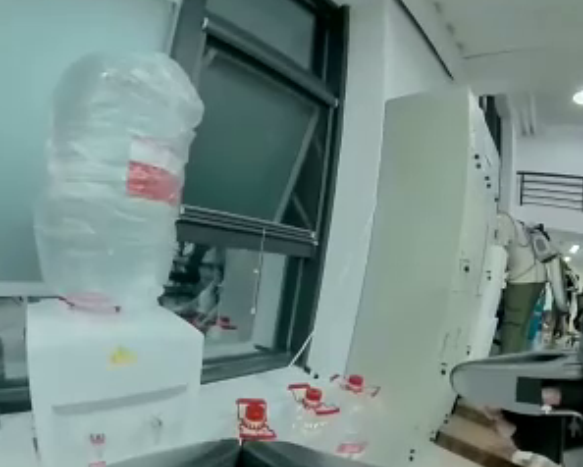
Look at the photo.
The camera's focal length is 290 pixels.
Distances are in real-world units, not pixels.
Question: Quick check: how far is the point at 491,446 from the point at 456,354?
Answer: about 0.74 m

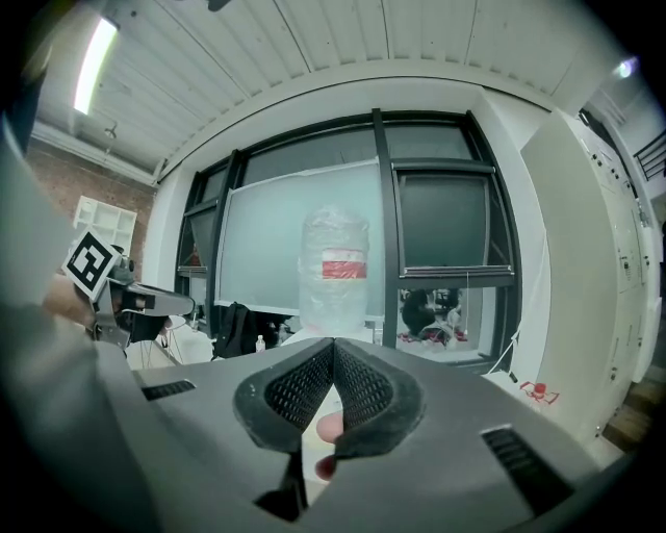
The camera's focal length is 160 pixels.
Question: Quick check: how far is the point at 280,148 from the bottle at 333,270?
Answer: about 1.79 m

